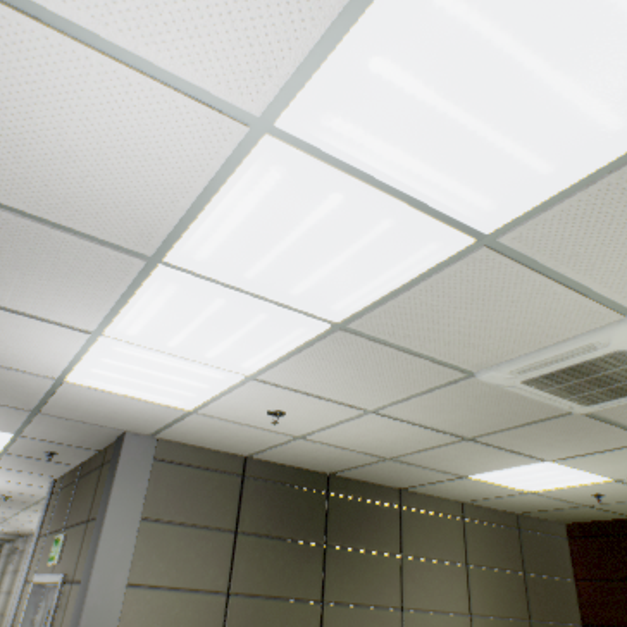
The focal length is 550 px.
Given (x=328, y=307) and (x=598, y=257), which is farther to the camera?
(x=328, y=307)

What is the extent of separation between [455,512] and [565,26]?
6491mm

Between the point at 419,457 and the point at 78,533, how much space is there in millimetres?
3339

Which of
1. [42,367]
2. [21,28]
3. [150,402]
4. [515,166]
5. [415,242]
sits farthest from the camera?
[150,402]

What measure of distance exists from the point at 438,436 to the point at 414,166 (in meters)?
3.23

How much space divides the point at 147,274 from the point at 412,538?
506 cm

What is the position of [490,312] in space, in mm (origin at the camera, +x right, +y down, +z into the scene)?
(852, -16, 2669)

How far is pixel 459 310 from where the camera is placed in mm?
2672

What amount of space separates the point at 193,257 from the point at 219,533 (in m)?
3.65

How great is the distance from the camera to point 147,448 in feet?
16.8

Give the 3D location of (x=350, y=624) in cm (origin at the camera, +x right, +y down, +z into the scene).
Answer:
(36, 300, 567)

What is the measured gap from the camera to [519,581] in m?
7.10

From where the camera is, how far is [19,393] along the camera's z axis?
14.1ft

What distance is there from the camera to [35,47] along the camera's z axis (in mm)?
1473

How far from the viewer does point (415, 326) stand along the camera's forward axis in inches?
112

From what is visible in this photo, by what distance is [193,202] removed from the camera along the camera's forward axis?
6.79ft

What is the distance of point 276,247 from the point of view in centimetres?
228

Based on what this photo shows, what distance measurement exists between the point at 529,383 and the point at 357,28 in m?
2.52

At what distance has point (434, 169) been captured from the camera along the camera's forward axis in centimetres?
181

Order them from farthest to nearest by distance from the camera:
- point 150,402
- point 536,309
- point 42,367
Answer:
point 150,402 > point 42,367 > point 536,309

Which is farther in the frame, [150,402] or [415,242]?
[150,402]

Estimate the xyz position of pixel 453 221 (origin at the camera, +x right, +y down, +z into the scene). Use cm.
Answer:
(53, -36, 207)

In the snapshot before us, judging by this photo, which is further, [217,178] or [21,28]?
[217,178]
